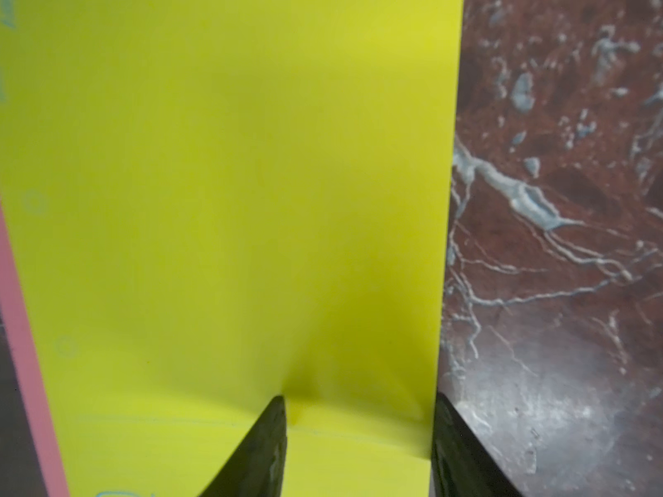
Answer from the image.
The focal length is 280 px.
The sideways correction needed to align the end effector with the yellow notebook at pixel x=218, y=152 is 4 cm left.
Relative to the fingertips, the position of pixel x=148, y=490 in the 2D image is lower.
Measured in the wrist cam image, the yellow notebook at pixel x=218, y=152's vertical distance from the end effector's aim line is 7 cm up.
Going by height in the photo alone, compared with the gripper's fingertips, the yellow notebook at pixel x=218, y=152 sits higher.
